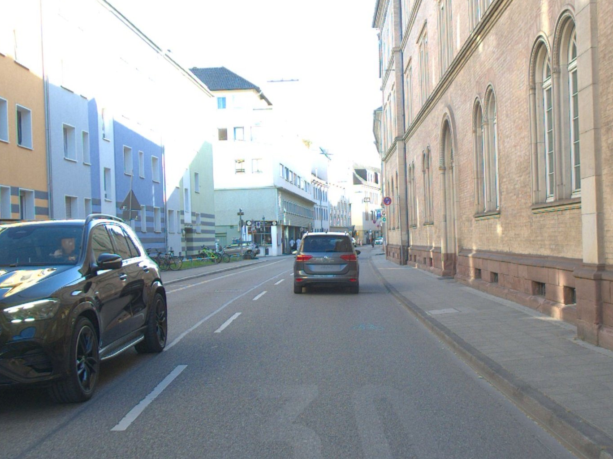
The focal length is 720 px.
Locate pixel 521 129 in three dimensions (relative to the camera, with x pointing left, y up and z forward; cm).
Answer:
(-413, 184, 1369)

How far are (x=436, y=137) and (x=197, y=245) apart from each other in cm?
2870

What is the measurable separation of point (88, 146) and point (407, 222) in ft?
49.5

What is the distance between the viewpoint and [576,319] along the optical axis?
1040 cm

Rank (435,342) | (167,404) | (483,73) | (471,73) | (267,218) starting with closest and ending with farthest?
(167,404), (435,342), (483,73), (471,73), (267,218)

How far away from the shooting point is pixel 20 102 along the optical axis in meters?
25.8

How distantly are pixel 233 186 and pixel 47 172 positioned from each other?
140 feet

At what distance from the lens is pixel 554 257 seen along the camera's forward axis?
11.8m

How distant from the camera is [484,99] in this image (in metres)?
17.0

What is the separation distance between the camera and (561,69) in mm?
11384

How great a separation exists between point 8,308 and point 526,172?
9.89 metres

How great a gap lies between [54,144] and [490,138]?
18461 millimetres

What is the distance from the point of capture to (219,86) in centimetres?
7073

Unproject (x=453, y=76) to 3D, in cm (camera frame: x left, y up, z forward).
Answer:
(-431, 430, 2106)

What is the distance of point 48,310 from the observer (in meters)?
6.65

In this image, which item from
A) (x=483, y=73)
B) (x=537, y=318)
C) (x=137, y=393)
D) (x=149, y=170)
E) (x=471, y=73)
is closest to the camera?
(x=137, y=393)

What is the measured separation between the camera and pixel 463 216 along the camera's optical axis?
2033cm

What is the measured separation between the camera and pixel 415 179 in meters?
32.7

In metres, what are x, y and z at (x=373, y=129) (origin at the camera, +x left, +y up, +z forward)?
(-7.42, 10.56, 79.68)

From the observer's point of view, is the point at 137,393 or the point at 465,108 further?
the point at 465,108

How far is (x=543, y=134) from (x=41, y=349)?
9.46m

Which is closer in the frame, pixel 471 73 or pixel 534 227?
pixel 534 227

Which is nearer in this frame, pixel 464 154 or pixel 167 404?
pixel 167 404
